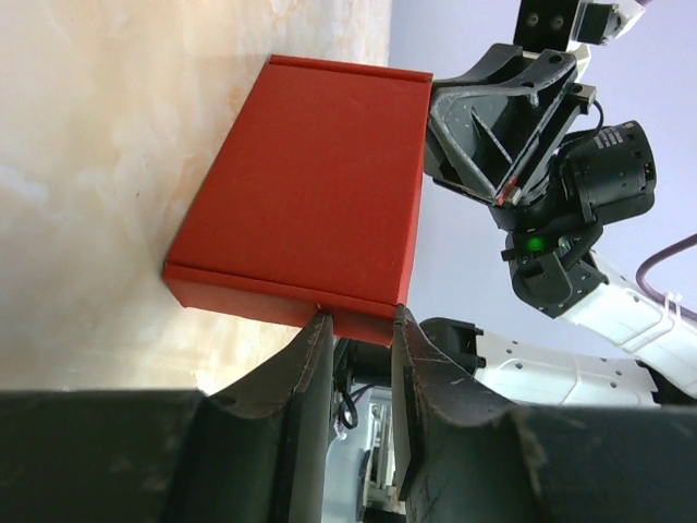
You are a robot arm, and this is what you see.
end effector to the red box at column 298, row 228 axial = 20 millimetres
hand lateral shift for the red box = 20 millimetres left
